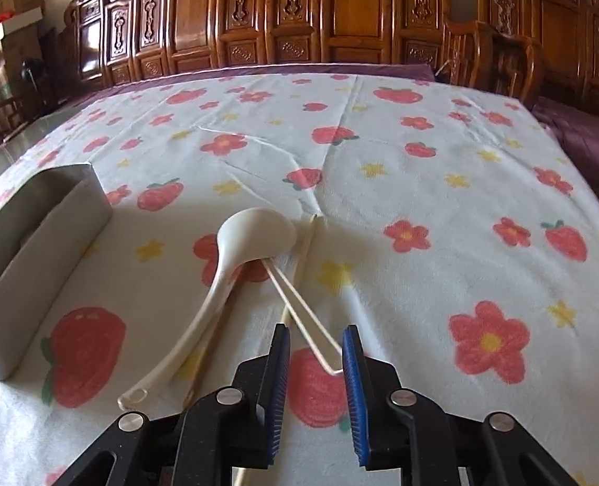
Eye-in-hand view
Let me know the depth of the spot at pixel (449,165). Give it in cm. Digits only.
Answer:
29.7
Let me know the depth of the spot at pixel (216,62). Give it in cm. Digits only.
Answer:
119.3
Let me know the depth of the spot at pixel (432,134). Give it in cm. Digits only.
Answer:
35.1
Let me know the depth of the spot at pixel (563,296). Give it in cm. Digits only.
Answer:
17.3
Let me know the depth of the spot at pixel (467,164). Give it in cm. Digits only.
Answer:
30.0
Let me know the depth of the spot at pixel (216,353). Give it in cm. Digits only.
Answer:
17.2
